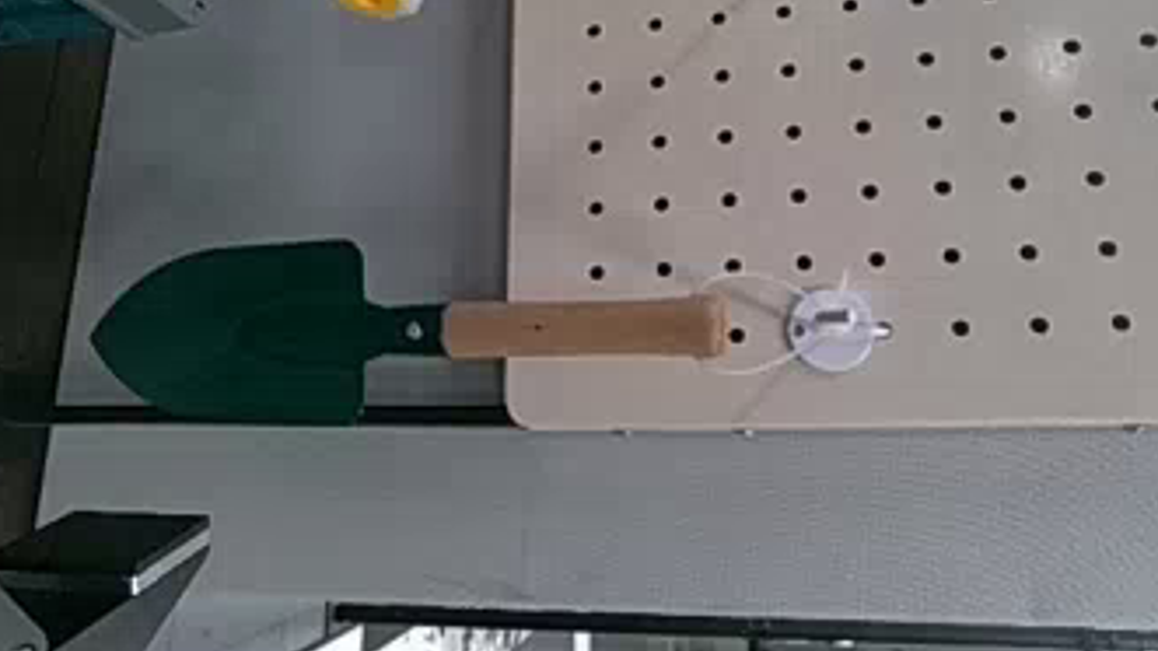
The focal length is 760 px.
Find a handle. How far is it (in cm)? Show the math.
Position in the image: (662, 327)
Endpoints: (445, 329), (725, 325)
Size in pixels = √((725 - 445)² + (329 - 325)²) = 280 px
Real size ≈ 8.7 cm
Depth = focal length · real size / size in pixels = 760 · 8.7 / 280 = 23.6 cm
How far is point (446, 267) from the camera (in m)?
0.37
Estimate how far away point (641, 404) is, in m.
0.31
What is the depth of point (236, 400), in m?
0.26
